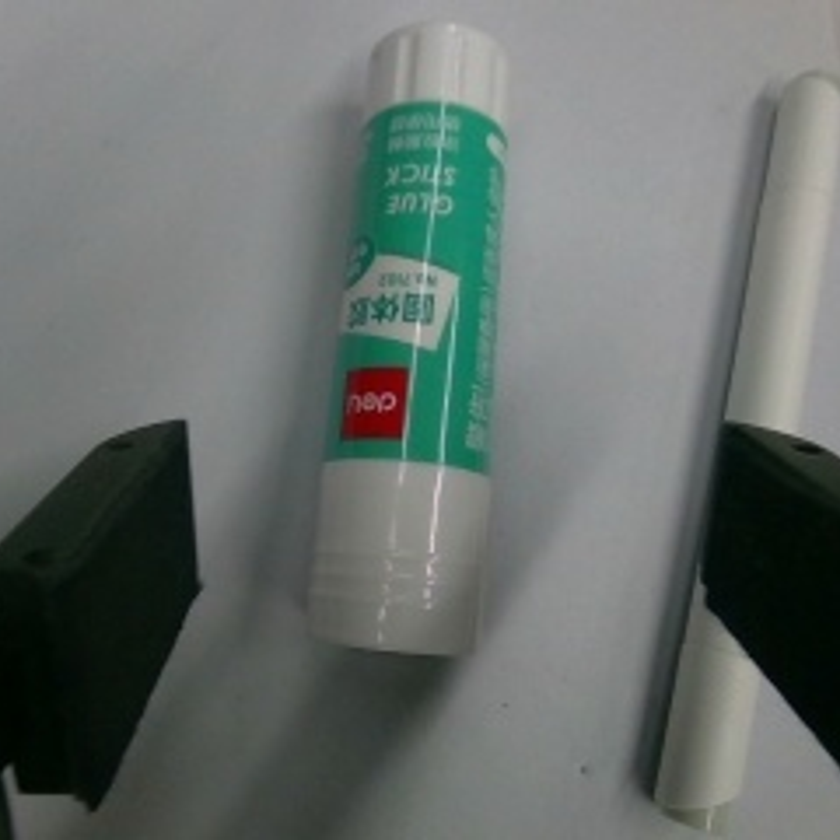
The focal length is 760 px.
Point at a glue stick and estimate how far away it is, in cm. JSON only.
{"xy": [414, 351], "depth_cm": 11.3}
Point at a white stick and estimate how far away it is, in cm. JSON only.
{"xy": [775, 351], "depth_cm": 14.3}
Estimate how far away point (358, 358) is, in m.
0.11
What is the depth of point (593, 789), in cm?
13.3
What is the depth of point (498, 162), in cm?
12.4
